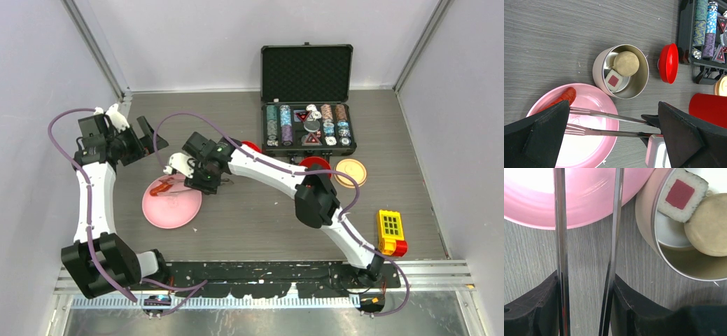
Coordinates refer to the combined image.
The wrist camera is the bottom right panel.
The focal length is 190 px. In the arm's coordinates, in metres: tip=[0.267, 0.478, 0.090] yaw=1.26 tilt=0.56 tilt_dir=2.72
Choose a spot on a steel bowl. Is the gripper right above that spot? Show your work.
Steel bowl: at (669, 263)
Spot straight below the gripper: (581, 248)
Gap right in the picture ≈ 0.068 m
Gap up in the picture ≈ 0.007 m, after correcting for the viewing angle (in raw pixels, the point is below the landing spot)
Picture right, in the arm's axes = (cos(yaw), sin(yaw)) = (cos(1.26), sin(1.26)) = (0.306, 0.952)
Picture up, in the arm's axes = (-sin(yaw), cos(yaw)) = (-0.952, 0.306)
Move = gap right × picture right + gap up × picture up = 0.068 × (0.306, 0.952) + 0.007 × (-0.952, 0.306) = (0.014, 0.067) m
New position = tip + move = (0.267, 0.478) + (0.014, 0.067) = (0.281, 0.545) m
Length of the move = √(0.014² + 0.067²) = 0.068 m
Lined up (within 0.02 m)? 0.068 ≥ 0.02, so no
